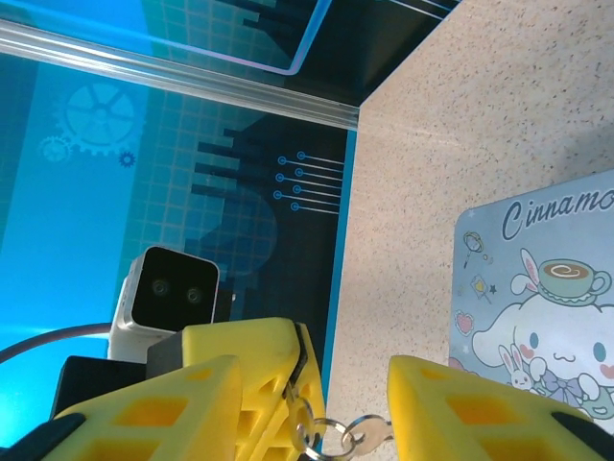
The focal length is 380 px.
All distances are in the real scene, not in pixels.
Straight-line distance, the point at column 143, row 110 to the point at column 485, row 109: 614 mm.
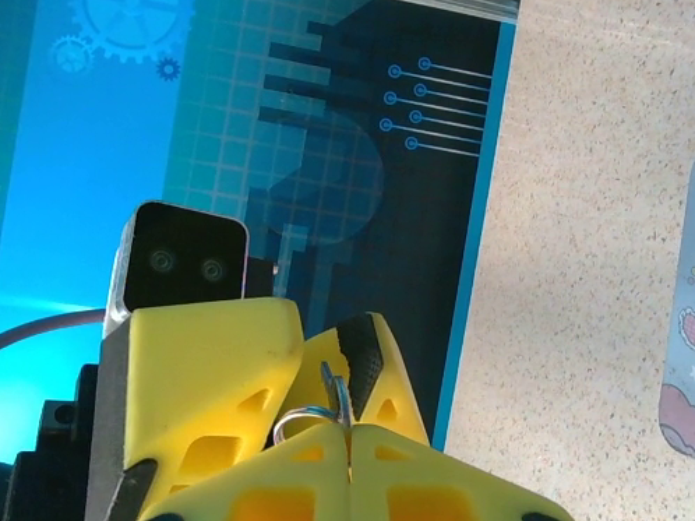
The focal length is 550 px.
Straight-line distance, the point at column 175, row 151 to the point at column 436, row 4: 400 mm.
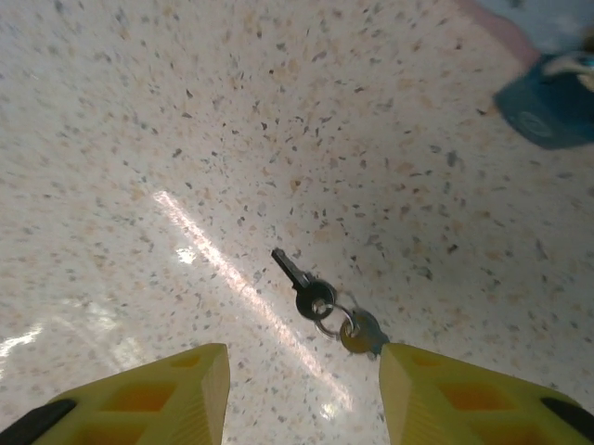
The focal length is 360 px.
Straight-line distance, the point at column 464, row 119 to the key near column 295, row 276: 77 mm.
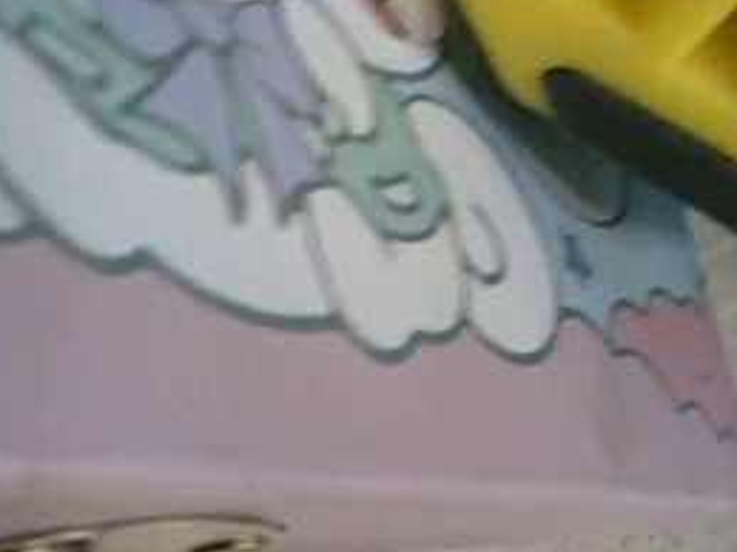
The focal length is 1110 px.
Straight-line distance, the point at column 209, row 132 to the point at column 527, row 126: 43 mm.
